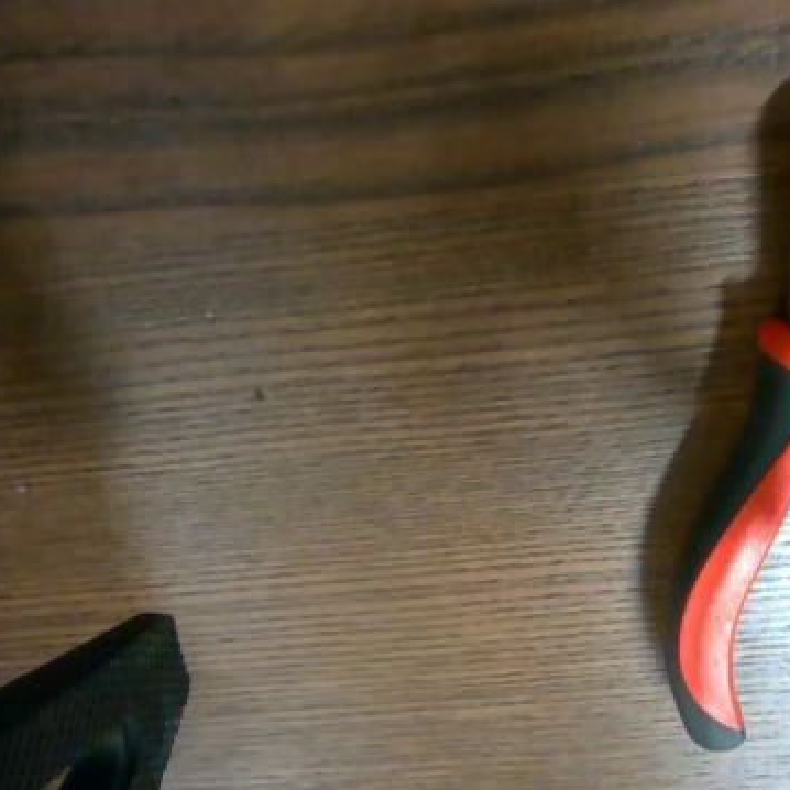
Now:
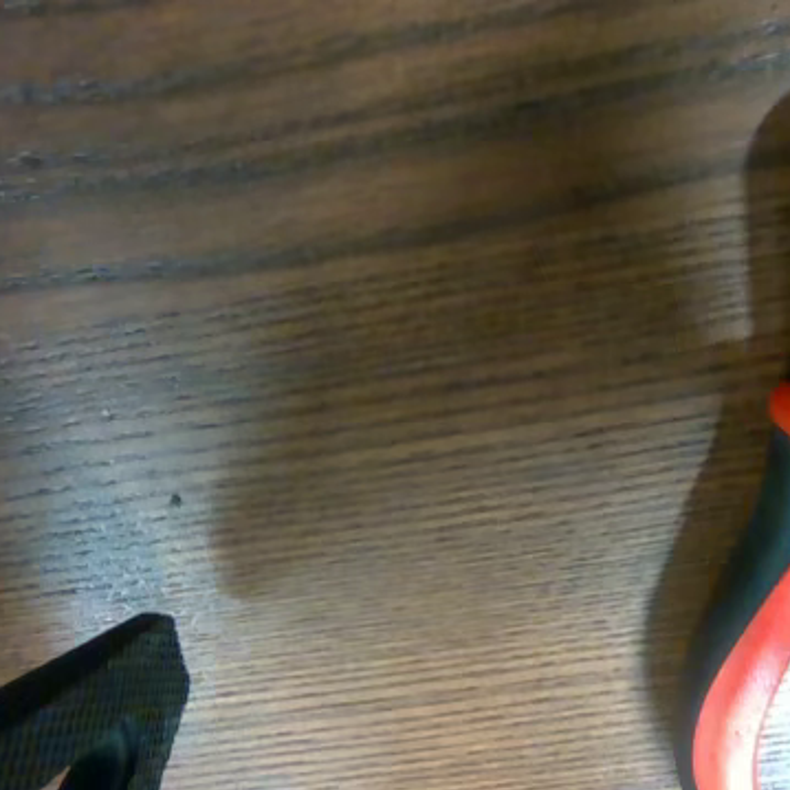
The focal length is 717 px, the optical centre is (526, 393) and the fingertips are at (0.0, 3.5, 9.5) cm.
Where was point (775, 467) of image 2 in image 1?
[761, 393]
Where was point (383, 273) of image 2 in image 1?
[451, 210]
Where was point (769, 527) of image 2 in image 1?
[753, 445]
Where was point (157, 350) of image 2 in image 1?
[259, 264]
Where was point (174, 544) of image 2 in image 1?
[253, 434]
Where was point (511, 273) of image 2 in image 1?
[555, 215]
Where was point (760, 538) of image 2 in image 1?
[745, 456]
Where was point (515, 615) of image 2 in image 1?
[535, 515]
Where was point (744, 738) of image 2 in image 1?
[722, 637]
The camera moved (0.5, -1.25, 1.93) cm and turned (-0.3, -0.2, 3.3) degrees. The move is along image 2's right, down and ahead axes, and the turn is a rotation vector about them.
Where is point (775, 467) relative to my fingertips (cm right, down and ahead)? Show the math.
Match in image 1: (761, 393)
Lens distortion: small
Corrected for the turn = (761, 393) rotated by (0.3, 0.2, -3.3) degrees = (763, 376)
Disparity in y = 376 - 467 = -91 px
Pixels from centre = 376 - 393 = -17 px
Depth = (focal length · move down - pixels from centre · move ahead) / disparity = (717 · (-1.25) - (-17) · 1.93) / (-91) = (-896.25 - (-32.81)) / (-91) = -863.44 / (-91) = 9.5 cm
Right of the camera = (x - centre x) · depth / focal length = (775 - 526) · 9.5 / 717 = 3.3 cm
Down from the camera = (y - centre y) · depth / focal length = (467 - 393) · 9.5 / 717 = 1.0 cm
Offset = (right, down, depth) - fingertips = (3.3, 1.0, 9.5) - (0.0, 3.5, 9.5) = (3.3, -2.5, 0.0) cm
If I closed now, would that point be between the fingertips? no
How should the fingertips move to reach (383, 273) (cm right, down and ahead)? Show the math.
Match in image 1: (451, 210)
Lens distortion: small
Corrected for the turn = (451, 210) rotated by (0.3, 0.2, -3.3) degrees = (443, 211)
Disparity in y = 211 - 273 = -62 px
Pixels from centre = 211 - 393 = -182 px
Depth = (focal length · move down - pixels from centre · move ahead) / disparity = (717 · (-1.25) - (-182) · 1.93) / (-62) = (-896.25 - (-351.26)) / (-62) = -544.99 / (-62) = 8.8 cm
Right of the camera = (x - centre x) · depth / focal length = (383 - 526) · 8.8 / 717 = -1.8 cm
Down from the camera = (y - centre y) · depth / focal length = (273 - 393) · 8.8 / 717 = -1.5 cm
Offset = (right, down, depth) - fingertips = (-1.8, -1.5, 8.8) - (0.0, 3.5, 9.5) = (-1.8, -5.0, -0.7) cm
If I closed now, would that point be between the fingertips? no
